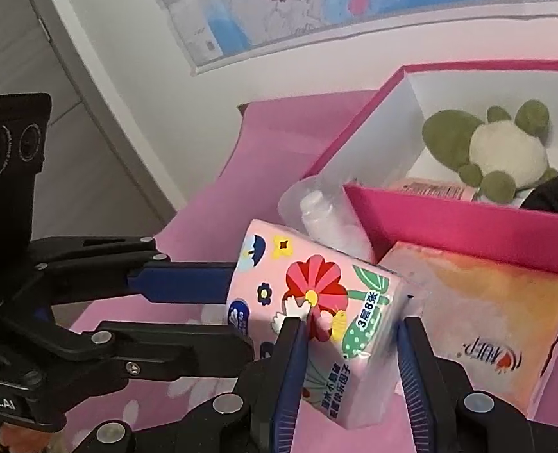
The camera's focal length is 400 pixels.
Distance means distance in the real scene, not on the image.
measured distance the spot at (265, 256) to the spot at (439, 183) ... 21.4cm.
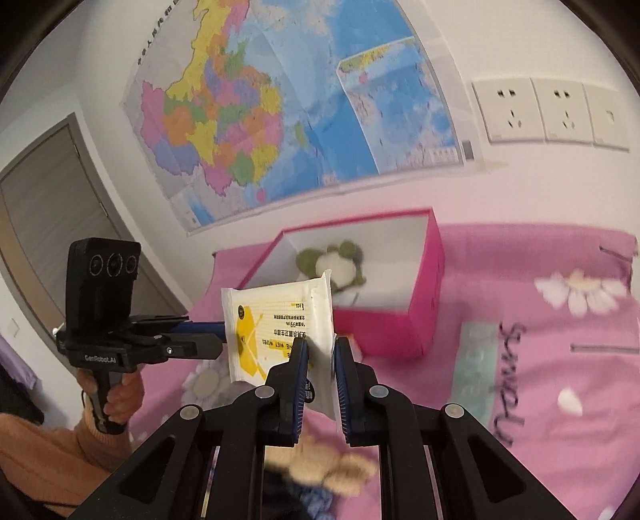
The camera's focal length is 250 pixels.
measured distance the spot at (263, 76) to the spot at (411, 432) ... 46.9cm.
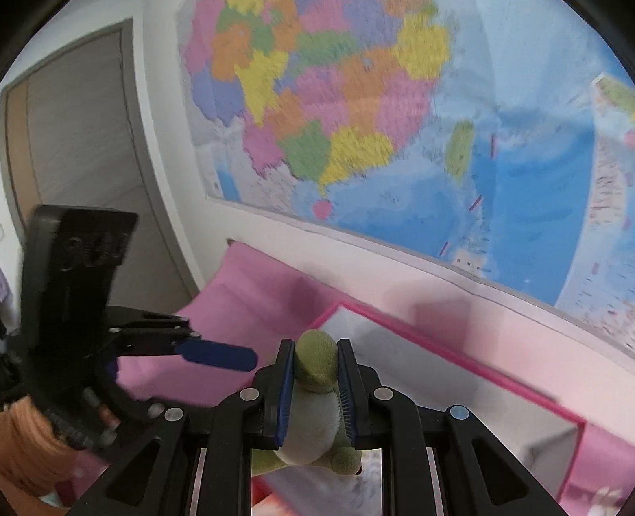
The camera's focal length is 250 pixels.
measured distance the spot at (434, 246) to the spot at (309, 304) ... 22.3cm.
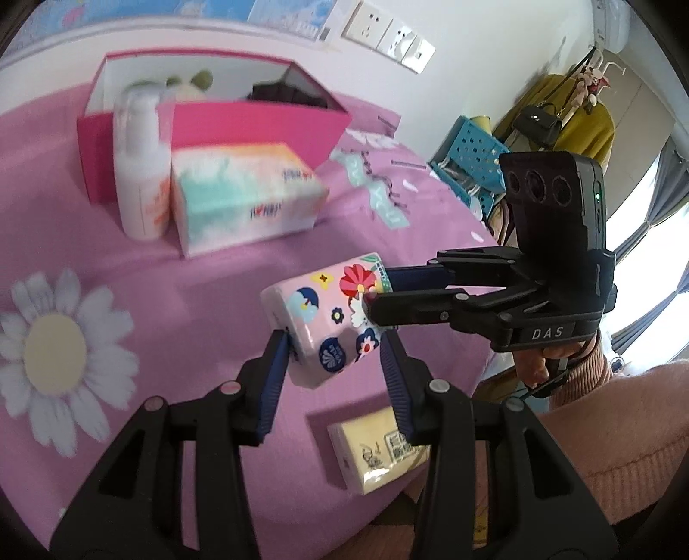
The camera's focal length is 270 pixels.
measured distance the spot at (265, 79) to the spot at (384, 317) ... 38.3cm.
